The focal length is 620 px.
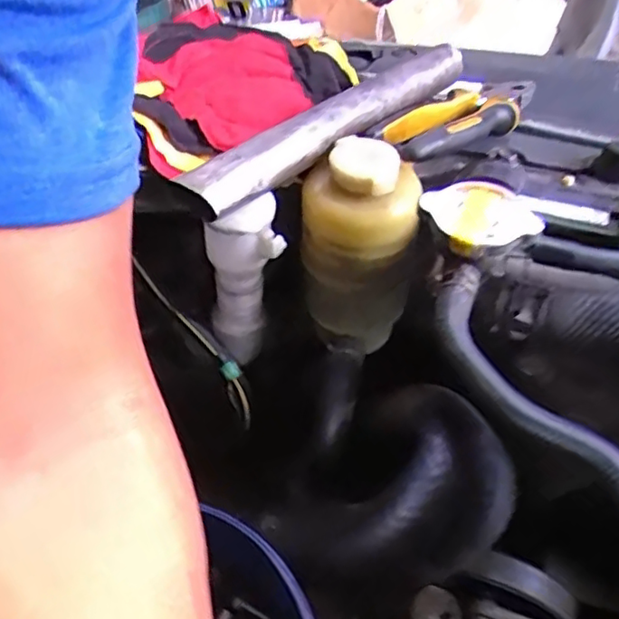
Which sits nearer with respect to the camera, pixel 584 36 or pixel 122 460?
pixel 122 460

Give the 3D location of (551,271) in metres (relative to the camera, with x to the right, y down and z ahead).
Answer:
(0.115, -0.018, 0.296)

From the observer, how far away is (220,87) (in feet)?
1.401

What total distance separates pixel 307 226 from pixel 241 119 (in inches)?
3.64

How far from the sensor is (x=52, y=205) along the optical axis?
18.6cm

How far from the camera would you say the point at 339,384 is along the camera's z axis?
412 mm

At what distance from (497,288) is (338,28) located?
155.0 centimetres

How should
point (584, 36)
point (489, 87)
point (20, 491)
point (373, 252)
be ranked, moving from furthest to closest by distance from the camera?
1. point (584, 36)
2. point (489, 87)
3. point (373, 252)
4. point (20, 491)

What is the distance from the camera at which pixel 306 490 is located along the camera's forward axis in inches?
18.11

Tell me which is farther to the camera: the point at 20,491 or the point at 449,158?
the point at 449,158

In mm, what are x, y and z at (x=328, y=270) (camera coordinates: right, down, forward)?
(11, -24, 384)

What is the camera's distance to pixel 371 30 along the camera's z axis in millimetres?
1636

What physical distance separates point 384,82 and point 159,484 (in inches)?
11.48

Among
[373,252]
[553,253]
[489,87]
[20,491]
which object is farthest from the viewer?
[489,87]

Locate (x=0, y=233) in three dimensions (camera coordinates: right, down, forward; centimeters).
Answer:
(-8.8, -2.2, 17.7)

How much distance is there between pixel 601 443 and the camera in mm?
253

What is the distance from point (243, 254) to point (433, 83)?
0.189 m

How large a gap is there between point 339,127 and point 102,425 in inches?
9.56

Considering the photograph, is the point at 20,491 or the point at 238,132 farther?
the point at 238,132

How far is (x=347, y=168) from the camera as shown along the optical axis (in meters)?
0.357

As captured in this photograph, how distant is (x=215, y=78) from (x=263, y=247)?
145 millimetres

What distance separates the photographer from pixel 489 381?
26.7cm

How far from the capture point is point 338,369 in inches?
16.30
